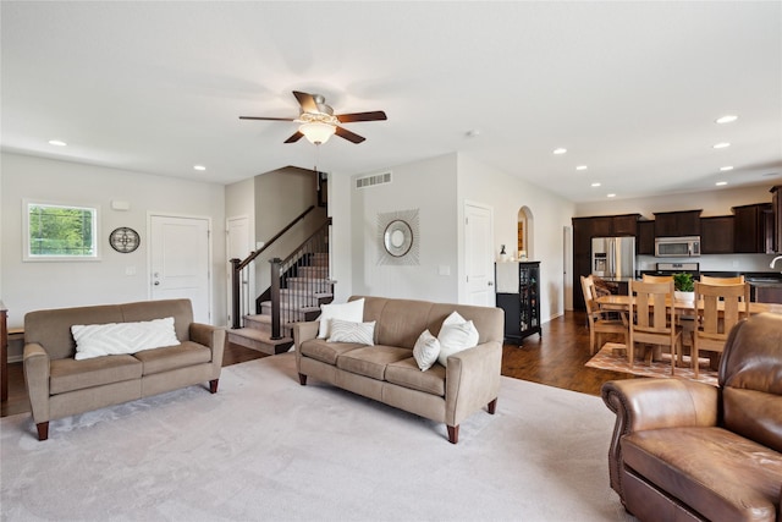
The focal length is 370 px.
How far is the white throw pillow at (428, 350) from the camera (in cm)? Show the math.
Edge pixels: (426, 329), (426, 371)
Real size ≈ 32.4 cm
Apparent size = 371 - 329 = 42 px
Distance from the camera = focal length × real size / apparent size = 370 × 32.4 / 42 = 285.4 cm
